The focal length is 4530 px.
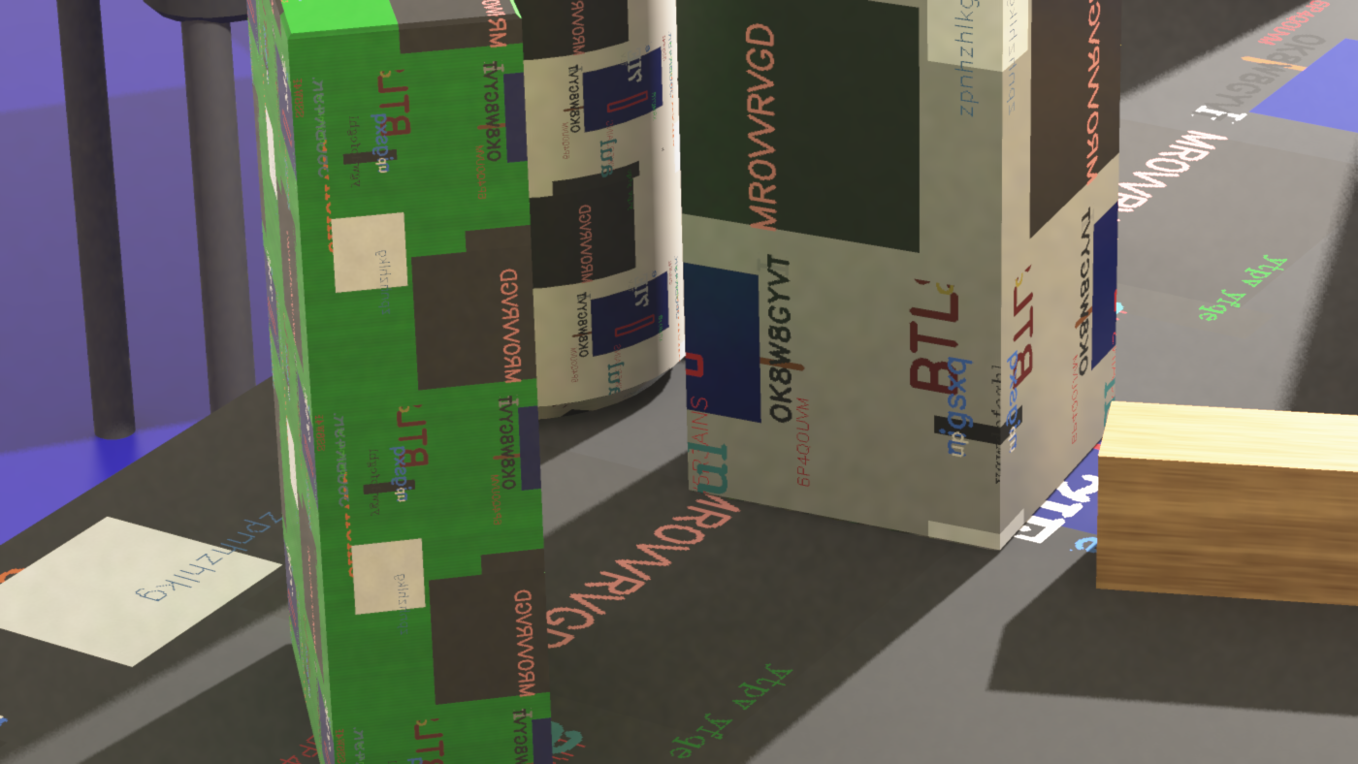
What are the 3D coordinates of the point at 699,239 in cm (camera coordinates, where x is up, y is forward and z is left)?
(3.0, 96.6, -0.4)

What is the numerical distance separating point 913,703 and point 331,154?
18.4 centimetres

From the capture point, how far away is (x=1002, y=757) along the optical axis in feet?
2.903

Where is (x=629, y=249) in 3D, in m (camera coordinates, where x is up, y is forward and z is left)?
(0.030, 1.015, 0.011)

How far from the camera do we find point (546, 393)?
102.0 cm

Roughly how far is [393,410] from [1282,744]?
0.635 feet

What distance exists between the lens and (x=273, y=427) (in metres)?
1.029

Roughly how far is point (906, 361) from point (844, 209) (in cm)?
3.5

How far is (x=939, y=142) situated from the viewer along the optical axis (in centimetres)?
93.0

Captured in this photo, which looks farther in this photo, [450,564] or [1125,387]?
[1125,387]

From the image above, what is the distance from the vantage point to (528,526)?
2.745 ft

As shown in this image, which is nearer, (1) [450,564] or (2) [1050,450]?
(1) [450,564]

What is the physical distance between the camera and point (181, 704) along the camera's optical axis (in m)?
0.912

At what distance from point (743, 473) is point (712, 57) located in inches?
3.78

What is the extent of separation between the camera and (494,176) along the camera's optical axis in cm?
80.7

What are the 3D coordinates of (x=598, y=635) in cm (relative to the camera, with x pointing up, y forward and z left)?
(-5.2, 93.5, 1.7)

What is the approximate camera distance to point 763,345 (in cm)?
96.9

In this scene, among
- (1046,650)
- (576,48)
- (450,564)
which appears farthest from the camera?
(576,48)

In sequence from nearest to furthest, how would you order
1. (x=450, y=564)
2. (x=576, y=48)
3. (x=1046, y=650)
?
(x=450, y=564)
(x=1046, y=650)
(x=576, y=48)

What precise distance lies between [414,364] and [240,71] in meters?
2.913

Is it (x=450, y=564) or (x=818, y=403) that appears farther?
(x=818, y=403)

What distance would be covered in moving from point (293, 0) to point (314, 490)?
0.300ft

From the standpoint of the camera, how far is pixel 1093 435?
39.62 inches
